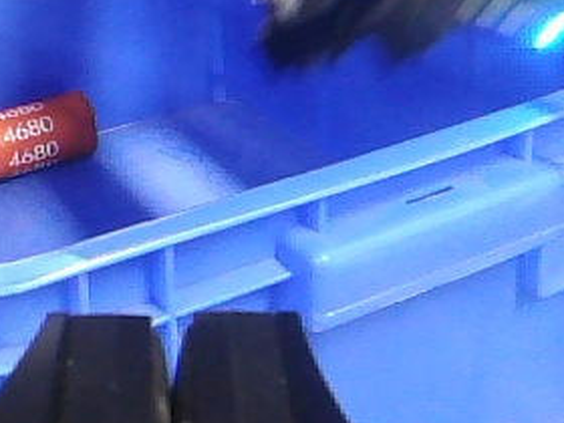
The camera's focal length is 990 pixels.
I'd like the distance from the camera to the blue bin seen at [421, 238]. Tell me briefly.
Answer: 0.332m or so.
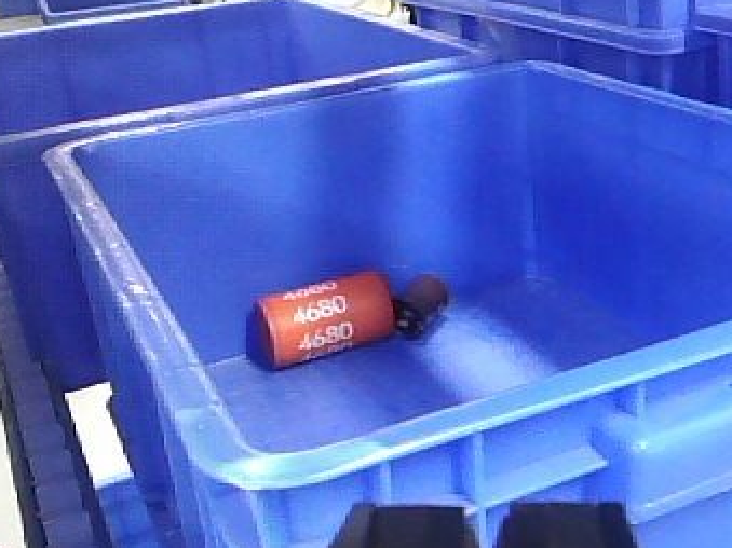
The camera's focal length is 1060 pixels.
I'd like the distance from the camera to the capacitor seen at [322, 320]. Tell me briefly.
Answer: 0.659m or so.
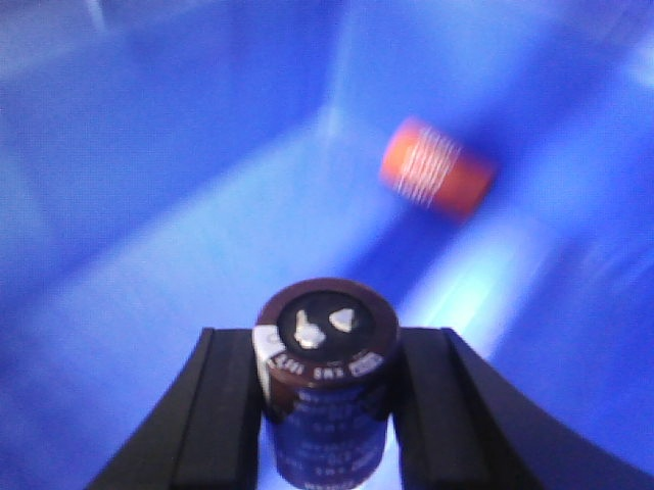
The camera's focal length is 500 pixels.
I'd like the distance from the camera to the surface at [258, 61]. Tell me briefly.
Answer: 0.346m or so.
